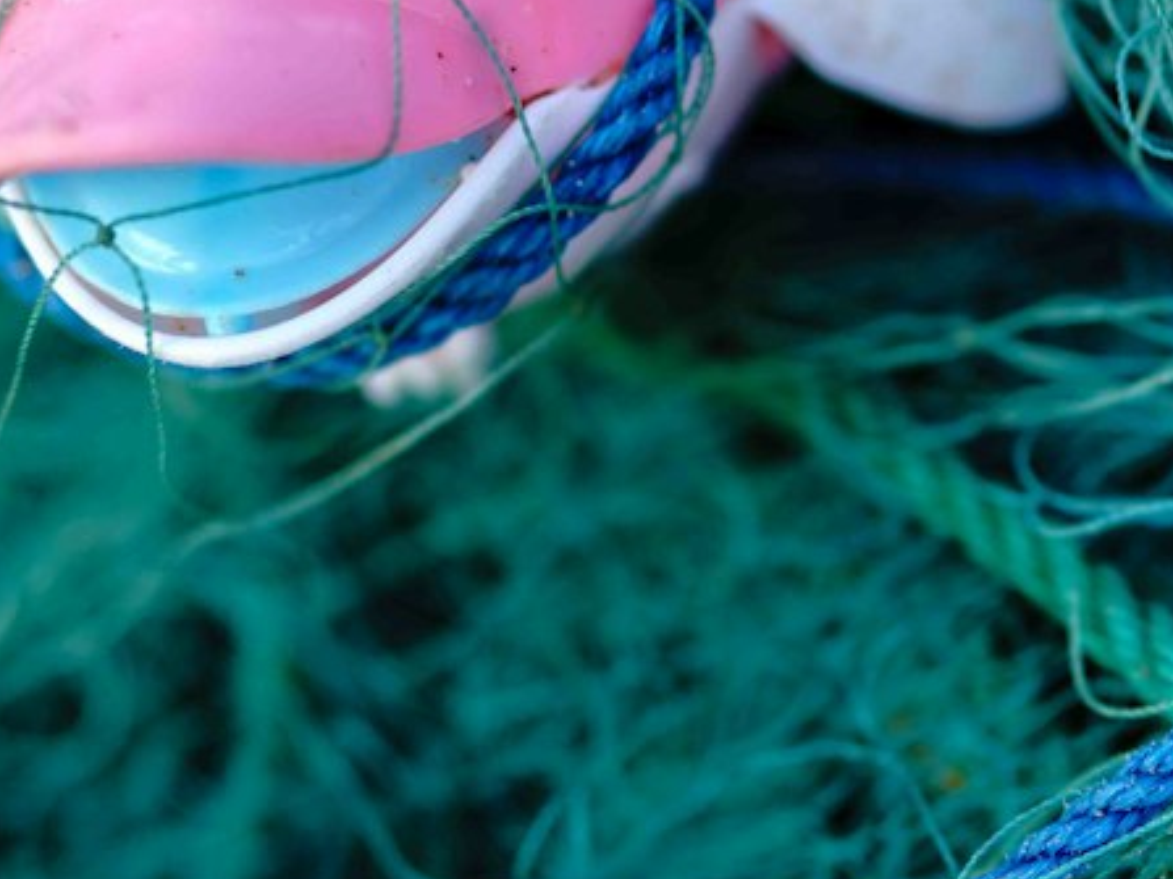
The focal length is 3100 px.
Which of these two is further from the camera: the toy's open mouth at 268,240, the spot at 329,775?
spot at 329,775

Which of these two is further from the camera: the spot at 240,213, the spot at 72,775?
spot at 72,775

From the camera, how far is the spot at 680,864, in metres? Digits only.
0.328

How much is the distance from the toy's open mouth at 268,240 to the spot at 680,864, in metres? Digits only.
0.096

